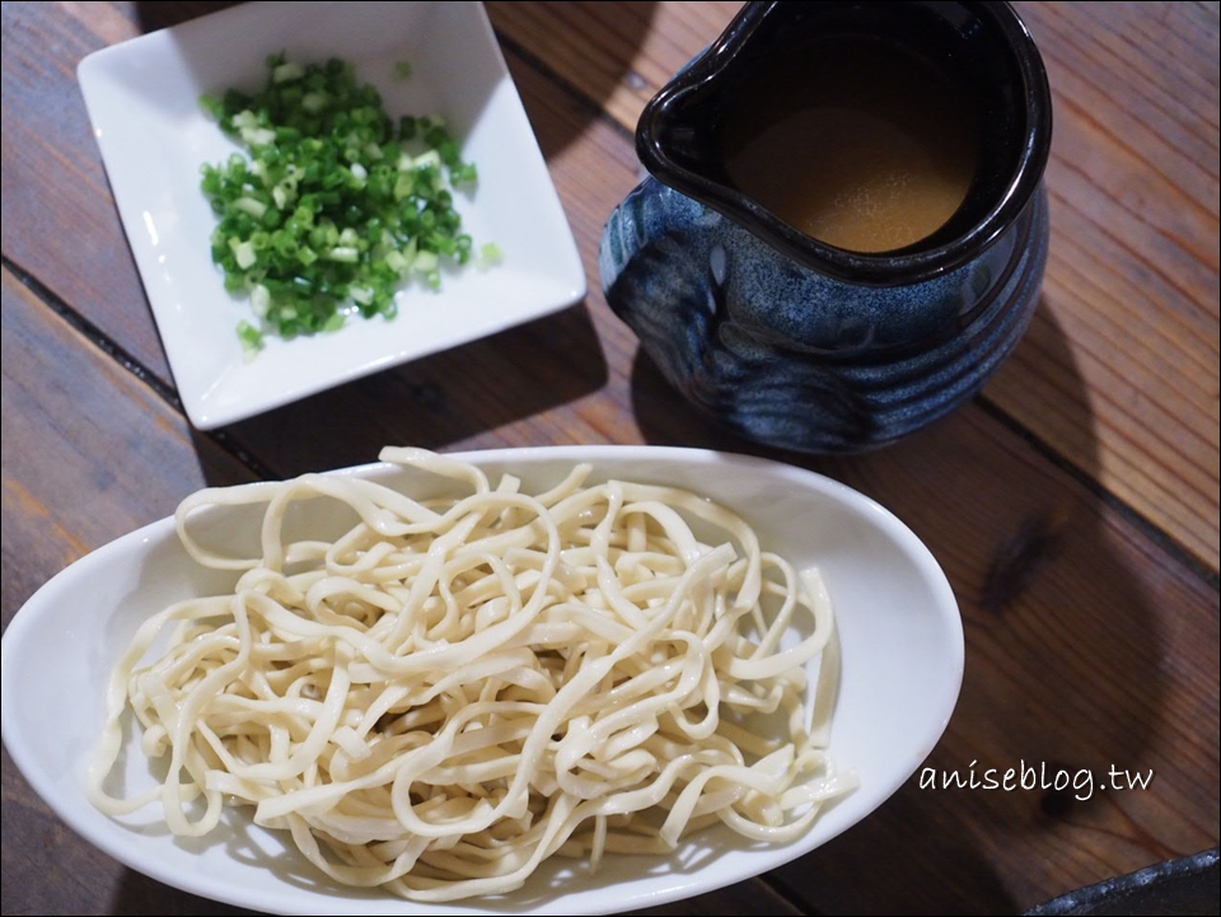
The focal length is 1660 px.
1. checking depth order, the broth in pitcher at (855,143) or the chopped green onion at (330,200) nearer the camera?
Going with the broth in pitcher.
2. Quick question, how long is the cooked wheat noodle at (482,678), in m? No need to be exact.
I make the cooked wheat noodle at (482,678) about 0.15 m.
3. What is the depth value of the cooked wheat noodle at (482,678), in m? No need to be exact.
Roughly 0.35 m from the viewpoint.
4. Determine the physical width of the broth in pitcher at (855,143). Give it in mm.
I'd put it at 49 mm.
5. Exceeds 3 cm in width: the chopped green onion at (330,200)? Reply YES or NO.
YES
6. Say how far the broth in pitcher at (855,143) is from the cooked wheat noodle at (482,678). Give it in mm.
Estimated: 134 mm.
